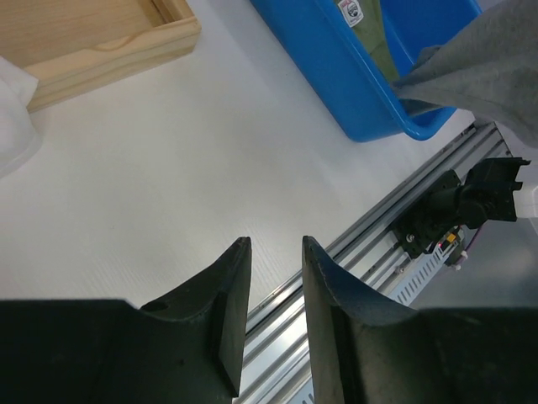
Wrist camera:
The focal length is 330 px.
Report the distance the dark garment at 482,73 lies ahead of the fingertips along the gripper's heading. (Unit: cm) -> 21.3 cm
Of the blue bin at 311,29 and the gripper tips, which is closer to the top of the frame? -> The blue bin at 311,29
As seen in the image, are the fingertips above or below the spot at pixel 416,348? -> Above
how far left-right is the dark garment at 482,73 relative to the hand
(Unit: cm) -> Right 19.6 cm
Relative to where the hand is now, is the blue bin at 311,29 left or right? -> Right
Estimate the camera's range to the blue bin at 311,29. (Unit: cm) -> 42.3 cm
